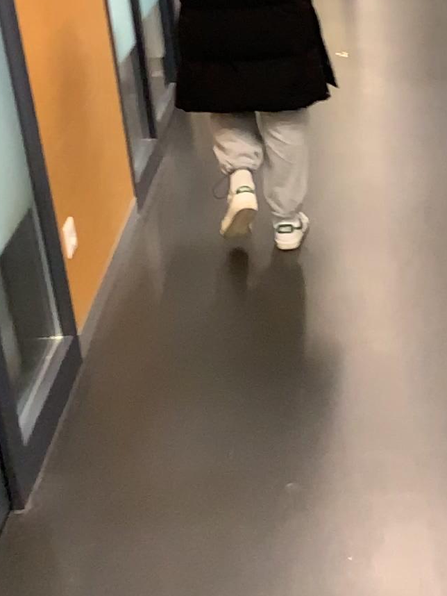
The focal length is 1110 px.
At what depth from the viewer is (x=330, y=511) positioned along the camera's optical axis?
7.86ft

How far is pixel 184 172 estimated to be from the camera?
444 cm

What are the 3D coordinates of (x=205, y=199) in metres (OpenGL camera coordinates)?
(-0.07, 0.37, -4.14)

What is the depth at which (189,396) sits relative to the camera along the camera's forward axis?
2.89m

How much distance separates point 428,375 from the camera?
9.31ft

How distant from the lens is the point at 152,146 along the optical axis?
4714mm

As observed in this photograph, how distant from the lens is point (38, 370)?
115 inches

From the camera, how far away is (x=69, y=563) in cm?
235

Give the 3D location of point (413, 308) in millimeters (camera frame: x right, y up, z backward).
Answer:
(550, -30, -3184)

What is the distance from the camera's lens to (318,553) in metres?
2.28

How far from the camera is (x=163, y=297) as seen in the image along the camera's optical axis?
3.43m
